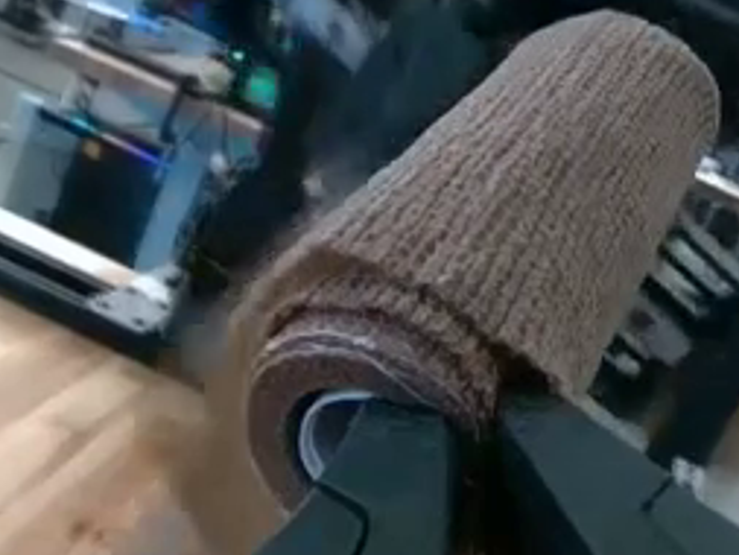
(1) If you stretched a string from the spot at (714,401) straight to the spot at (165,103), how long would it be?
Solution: 183.9 centimeters
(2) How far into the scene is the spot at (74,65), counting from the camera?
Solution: 233.8 centimeters
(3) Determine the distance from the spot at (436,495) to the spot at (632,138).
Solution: 7.4 centimeters
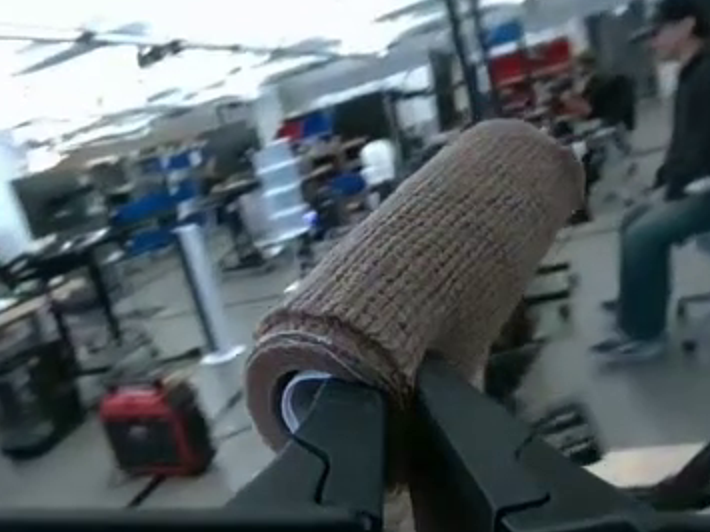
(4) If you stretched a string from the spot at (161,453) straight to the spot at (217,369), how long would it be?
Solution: 130.4 centimeters
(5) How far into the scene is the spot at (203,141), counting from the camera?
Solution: 520.1 centimeters
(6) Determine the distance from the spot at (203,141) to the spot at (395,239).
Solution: 533.1 centimeters
